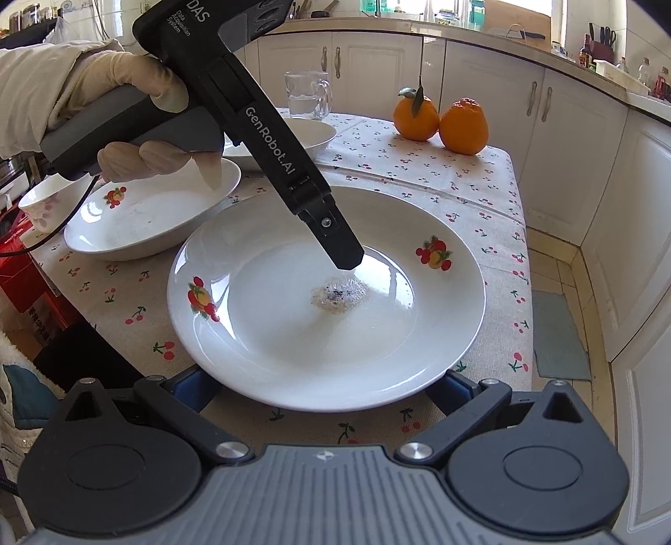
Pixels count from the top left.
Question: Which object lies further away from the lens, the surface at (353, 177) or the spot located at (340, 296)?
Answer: The surface at (353, 177) lies farther out.

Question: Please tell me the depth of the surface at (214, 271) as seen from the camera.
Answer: I'd estimate 6.8 in.

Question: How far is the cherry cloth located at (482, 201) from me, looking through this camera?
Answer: It's 12.3 in away.

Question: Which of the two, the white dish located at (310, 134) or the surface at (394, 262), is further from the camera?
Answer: The white dish located at (310, 134).

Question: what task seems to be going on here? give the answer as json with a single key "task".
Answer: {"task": "handling a dish on the table with a gripper"}

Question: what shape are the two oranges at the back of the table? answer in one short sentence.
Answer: they're round, like balls.

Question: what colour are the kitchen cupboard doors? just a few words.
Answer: white or off-white

